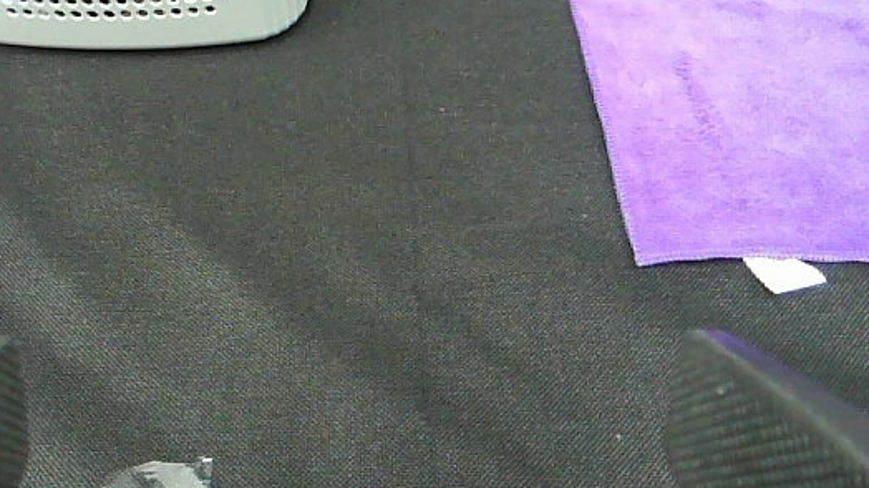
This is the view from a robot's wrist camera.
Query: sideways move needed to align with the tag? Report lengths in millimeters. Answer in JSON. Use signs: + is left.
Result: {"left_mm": -218}
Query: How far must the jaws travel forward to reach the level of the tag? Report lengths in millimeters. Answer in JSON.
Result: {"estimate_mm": 257}
